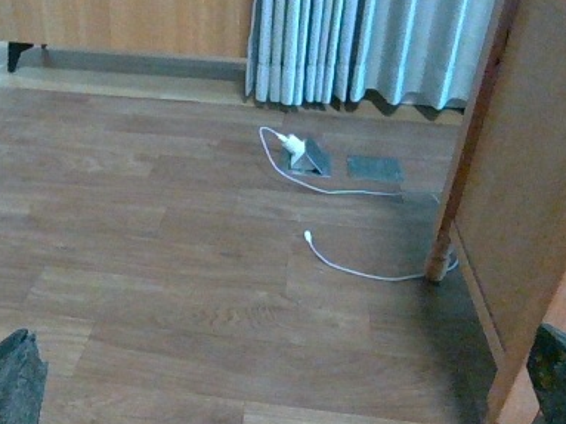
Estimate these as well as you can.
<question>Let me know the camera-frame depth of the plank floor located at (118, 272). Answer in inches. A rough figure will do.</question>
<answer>40 in</answer>
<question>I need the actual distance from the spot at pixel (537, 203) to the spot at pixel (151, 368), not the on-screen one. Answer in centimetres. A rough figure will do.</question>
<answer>55 cm</answer>
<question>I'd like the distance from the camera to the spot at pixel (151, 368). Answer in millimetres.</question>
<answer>833 mm</answer>
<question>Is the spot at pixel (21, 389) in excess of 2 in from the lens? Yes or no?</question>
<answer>yes</answer>
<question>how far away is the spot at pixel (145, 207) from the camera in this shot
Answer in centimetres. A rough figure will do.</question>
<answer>119 cm</answer>
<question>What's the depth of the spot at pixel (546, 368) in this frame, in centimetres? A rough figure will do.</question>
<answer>10 cm</answer>
